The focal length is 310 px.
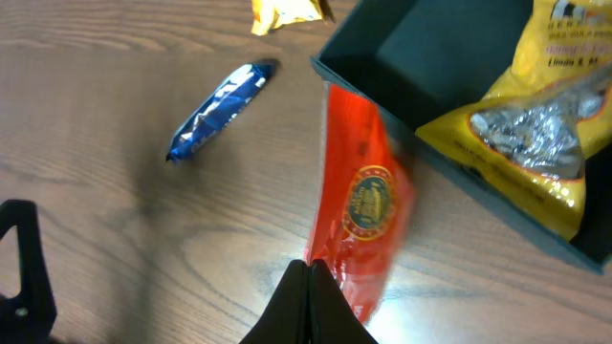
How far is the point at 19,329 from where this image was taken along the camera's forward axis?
18.1 centimetres

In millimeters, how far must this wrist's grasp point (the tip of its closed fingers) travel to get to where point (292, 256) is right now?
198

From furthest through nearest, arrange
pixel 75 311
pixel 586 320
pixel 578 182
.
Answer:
pixel 75 311, pixel 586 320, pixel 578 182

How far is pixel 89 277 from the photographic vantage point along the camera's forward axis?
380mm

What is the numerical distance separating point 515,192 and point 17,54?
68.4 cm

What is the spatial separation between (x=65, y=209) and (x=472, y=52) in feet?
1.65

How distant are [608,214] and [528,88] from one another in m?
0.09

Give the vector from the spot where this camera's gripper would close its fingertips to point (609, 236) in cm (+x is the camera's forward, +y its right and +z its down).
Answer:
(7.3, 16.7, 0.1)

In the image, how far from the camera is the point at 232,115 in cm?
31.9

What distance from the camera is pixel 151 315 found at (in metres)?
0.34

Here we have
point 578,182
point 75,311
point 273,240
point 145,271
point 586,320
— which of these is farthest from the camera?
point 75,311

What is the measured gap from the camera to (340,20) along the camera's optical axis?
294mm

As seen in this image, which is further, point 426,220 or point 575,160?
point 426,220

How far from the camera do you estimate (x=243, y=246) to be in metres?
0.31

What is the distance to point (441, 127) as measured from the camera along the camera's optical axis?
217 mm

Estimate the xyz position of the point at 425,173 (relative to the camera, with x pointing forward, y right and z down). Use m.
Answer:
(0.254, 0.100, 0.002)

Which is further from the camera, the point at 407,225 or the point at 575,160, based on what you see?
the point at 407,225

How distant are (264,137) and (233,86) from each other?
5.6 centimetres

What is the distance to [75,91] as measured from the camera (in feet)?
1.40

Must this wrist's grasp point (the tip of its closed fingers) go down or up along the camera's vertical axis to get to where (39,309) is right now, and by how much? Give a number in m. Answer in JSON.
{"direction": "down", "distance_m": 0.051}

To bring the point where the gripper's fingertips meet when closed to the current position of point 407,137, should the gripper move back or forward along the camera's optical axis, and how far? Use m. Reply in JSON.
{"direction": "forward", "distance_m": 0.121}

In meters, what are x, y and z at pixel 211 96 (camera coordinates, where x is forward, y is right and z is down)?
(0.306, -0.090, -0.073)

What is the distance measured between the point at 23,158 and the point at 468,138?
57.8 cm

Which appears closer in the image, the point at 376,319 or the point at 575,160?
the point at 575,160

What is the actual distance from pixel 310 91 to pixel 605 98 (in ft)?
0.69

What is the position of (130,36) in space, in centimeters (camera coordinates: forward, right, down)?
(39.6, -22.2, -17.3)

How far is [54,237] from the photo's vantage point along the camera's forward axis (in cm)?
41.1
